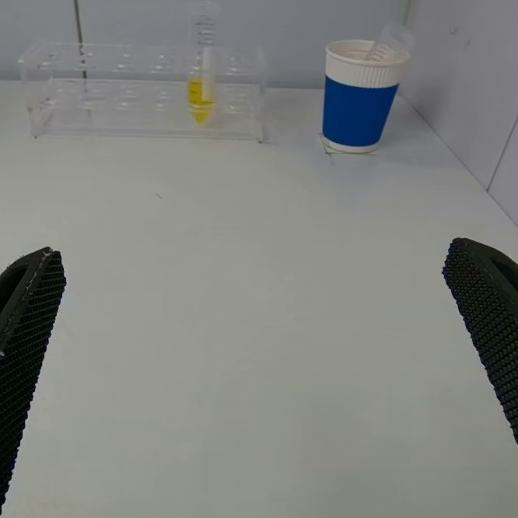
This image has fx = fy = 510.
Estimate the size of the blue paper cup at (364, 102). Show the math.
Physical size ~ 11.1 cm
Edge pixels: (362, 152), (368, 40)
Apparent size = sqrt((368 - 362)**2 + (152 - 40)**2) = 112 px
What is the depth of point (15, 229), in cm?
38.1
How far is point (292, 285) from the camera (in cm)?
34.1
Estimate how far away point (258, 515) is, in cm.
21.7
